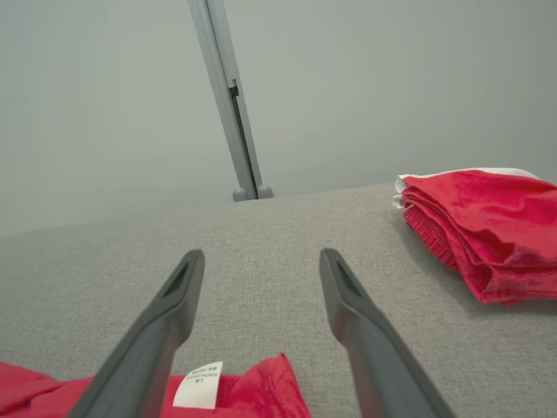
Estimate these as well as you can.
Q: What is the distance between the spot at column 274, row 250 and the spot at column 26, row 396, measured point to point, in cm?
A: 23.5
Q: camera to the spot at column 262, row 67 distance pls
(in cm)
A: 63.1
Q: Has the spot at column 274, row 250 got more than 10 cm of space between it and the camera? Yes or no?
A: yes
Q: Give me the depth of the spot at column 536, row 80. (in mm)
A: 596
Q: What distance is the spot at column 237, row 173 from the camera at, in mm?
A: 777
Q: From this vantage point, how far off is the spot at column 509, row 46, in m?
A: 0.567
